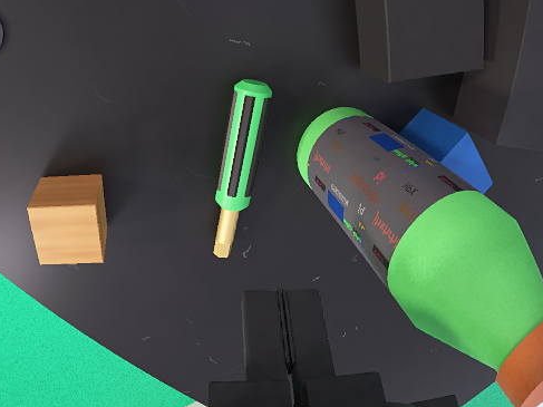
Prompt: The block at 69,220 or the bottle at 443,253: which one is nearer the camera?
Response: bottle

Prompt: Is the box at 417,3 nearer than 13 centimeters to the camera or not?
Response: no

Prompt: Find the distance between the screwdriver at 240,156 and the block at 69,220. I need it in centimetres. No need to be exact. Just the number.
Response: 8

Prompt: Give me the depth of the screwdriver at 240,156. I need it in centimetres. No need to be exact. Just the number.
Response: 19

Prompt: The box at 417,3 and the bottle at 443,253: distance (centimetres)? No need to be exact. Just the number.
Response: 12

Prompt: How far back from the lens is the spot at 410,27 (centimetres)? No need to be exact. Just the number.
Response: 17

